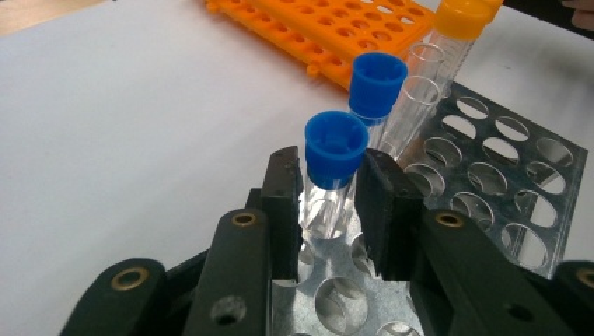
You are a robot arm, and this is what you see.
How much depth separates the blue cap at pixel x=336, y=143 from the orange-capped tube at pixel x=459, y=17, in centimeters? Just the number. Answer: 4.9
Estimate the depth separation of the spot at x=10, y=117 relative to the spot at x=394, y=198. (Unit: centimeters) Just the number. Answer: 14.5
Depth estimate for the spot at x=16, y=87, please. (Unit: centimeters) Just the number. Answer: 23.8
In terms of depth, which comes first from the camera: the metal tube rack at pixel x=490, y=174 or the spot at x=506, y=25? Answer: metal tube rack at pixel x=490, y=174
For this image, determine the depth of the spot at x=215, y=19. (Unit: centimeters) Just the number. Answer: 32.8
